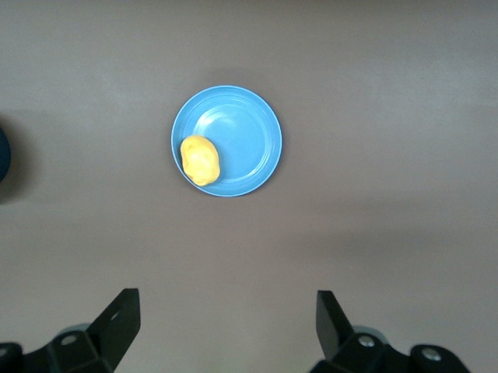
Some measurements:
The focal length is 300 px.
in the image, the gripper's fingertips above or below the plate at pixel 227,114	below
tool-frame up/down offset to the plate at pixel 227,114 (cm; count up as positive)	14.8
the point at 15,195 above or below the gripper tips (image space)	above
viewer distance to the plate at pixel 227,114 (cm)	55.2
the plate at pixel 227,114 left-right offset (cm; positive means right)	-2.8
